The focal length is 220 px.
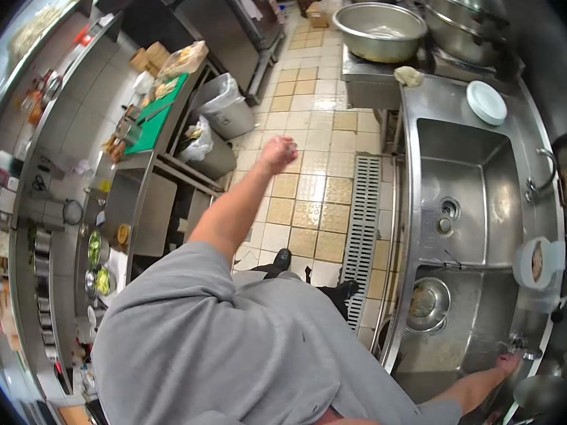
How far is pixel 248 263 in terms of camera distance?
173.3cm

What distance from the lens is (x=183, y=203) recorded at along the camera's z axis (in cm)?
158.8

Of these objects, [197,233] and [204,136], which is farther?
[204,136]

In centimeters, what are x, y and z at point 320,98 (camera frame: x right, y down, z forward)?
(37.1, -115.3, 197.7)

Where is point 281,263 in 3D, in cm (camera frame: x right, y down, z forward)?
(-1.4, 39.1, 165.3)

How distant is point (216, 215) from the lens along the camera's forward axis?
37.9 cm

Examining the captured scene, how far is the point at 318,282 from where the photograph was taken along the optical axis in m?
1.55

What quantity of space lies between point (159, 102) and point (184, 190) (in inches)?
27.76

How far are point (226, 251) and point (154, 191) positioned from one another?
1.10 m

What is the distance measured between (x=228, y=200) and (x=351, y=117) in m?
1.79

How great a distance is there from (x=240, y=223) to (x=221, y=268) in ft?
0.44

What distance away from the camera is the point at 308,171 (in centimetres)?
176.9

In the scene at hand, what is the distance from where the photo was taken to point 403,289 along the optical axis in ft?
1.80

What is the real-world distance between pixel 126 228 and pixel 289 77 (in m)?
2.31

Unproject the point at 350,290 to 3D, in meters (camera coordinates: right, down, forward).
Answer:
(0.472, 0.554, 1.437)

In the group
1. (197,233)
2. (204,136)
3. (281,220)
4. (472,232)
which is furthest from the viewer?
(281,220)

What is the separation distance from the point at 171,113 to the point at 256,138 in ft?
3.28

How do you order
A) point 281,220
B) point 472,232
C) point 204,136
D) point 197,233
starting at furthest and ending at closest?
point 281,220 > point 204,136 > point 472,232 > point 197,233

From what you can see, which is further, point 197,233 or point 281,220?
point 281,220

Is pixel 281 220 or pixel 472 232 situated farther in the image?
pixel 281 220

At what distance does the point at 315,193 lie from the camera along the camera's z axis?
67.60 inches

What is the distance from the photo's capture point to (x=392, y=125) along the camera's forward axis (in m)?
1.34

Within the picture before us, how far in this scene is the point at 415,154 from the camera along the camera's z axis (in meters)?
0.62
